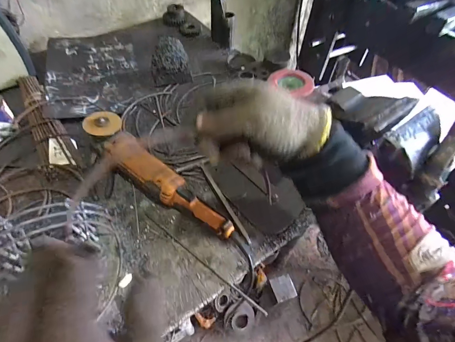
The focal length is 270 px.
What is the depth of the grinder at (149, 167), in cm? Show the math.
Edge pixels: (91, 113), (224, 239)
True span ~ 36.0 cm
Span in pixels = sqrt((224 - 91)**2 + (239 - 113)**2) = 183 px
Depth = focal length * true span / span in pixels = 270 * 36.0 / 183 = 53.1 cm
